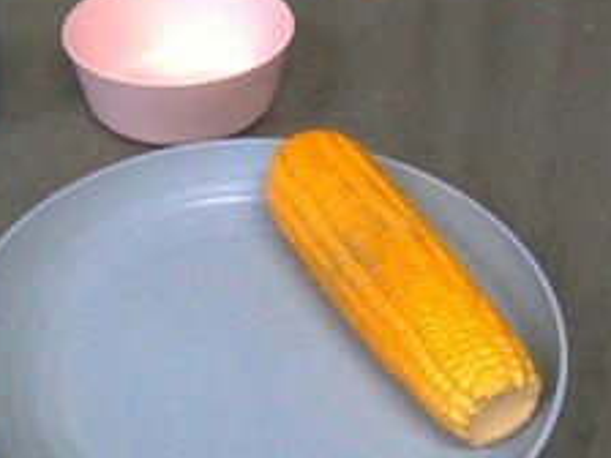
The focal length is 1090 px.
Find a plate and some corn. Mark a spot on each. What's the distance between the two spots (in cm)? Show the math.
Plate: at (151, 380), depth ≈ 41.1 cm
Corn: at (407, 279), depth ≈ 39.3 cm
Gap across the image ≈ 10.2 cm
Depth gap = 41.1 - 39.3 = 1.8 cm
Distance = √(gap across the image² + depth gap²) = √(10.2² + 1.8²) = 10.4 cm
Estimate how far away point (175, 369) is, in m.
0.416
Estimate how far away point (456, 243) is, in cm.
44.6
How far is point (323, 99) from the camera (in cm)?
58.9
